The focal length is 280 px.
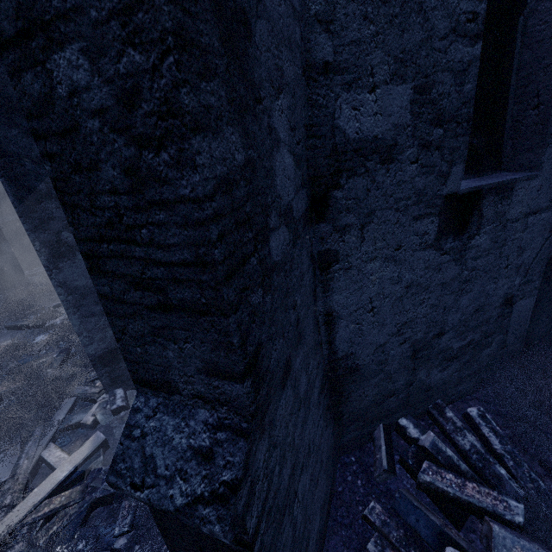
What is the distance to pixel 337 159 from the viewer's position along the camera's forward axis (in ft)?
6.61

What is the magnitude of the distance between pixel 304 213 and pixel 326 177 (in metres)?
0.40

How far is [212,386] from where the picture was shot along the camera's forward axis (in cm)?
106

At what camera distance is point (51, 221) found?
3504 mm

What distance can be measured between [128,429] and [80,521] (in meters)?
2.49

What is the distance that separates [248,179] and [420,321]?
2620mm

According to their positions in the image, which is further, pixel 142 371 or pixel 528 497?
pixel 528 497

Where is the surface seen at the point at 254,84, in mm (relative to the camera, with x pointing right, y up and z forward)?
(-86, 748, 1080)

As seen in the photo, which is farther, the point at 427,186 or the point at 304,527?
the point at 427,186

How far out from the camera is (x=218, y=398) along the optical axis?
108 centimetres

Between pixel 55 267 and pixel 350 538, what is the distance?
15.0ft

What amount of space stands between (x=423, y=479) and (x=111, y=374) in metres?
4.41

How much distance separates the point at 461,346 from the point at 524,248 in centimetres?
129

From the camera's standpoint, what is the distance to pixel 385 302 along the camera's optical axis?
265 centimetres

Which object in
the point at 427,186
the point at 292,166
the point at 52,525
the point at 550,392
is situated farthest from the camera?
the point at 550,392

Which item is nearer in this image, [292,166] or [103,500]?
[292,166]

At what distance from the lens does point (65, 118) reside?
829mm

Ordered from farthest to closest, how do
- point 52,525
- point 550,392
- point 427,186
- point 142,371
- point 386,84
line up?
point 550,392
point 52,525
point 427,186
point 386,84
point 142,371

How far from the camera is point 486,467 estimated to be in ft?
9.21

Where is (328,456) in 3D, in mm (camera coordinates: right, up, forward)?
(510, -1767, 2699)

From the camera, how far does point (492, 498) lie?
2393 millimetres

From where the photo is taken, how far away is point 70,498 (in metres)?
3.02

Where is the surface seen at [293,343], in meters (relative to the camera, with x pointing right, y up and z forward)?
(0.11, -0.40, 1.64)
